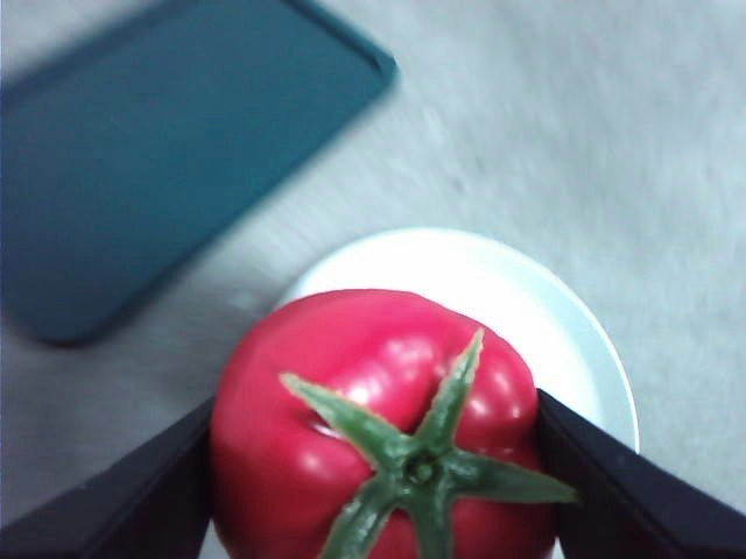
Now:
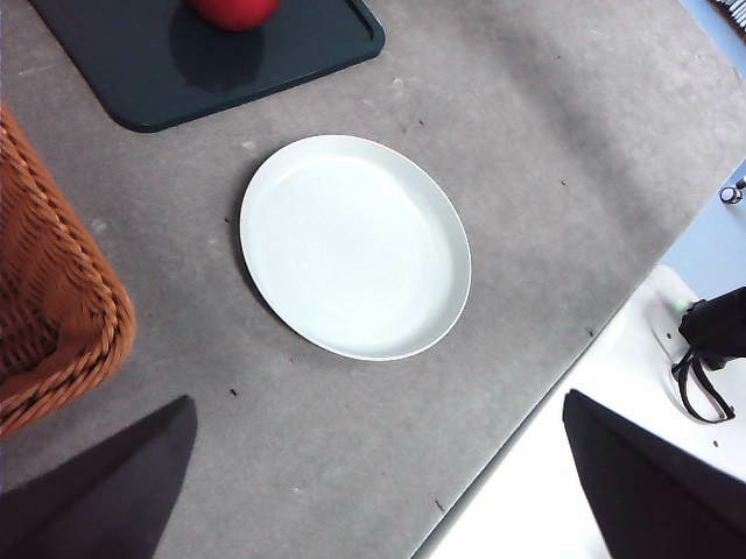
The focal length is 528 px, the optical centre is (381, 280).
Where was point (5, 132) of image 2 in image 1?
out of view
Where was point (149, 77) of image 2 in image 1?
[78, 254]
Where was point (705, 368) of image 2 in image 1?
out of view
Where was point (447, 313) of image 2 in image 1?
hidden
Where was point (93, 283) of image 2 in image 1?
out of view
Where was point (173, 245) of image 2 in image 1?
hidden
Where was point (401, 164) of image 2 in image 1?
[471, 249]
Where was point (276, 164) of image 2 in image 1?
hidden
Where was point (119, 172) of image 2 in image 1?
[63, 425]
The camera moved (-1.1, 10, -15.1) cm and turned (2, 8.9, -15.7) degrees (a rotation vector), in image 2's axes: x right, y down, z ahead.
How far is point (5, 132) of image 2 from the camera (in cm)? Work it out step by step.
In image 1: out of view, so can't triangulate
Depth ≈ 27.6 cm
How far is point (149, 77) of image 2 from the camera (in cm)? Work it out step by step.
In image 1: (78, 254)
Lens distortion: small
With the camera's turn undone = (78, 254) rotated by (-2, -8.9, 15.7) degrees = (-21, 169)
Disparity in x = -21 - 149 = -170 px
Pixels from centre = -21 - 381 = -402 px
Depth = (focal length * move right - pixels from centre * move ahead) / disparity = (528 * (-1.1) - (-402) * (-15.1)) / (-170) = (-580.8 - 6070.2) / (-170) = -6651 / (-170) = 39.1 cm
